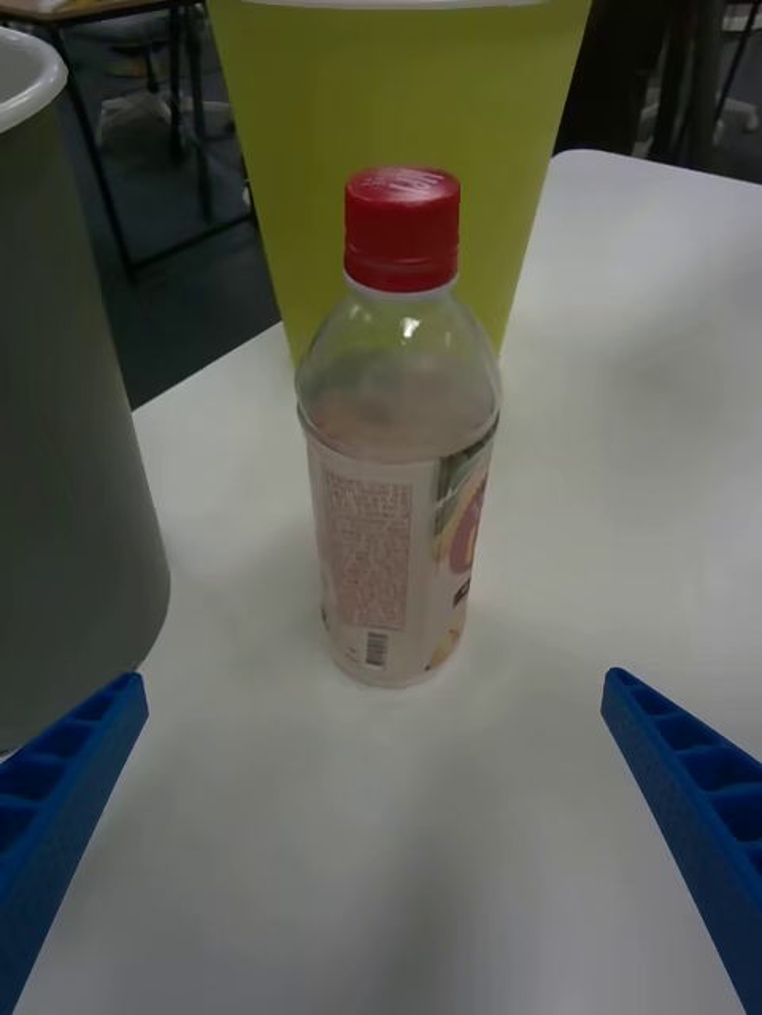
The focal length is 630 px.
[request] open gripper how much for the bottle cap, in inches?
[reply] 1.2 inches
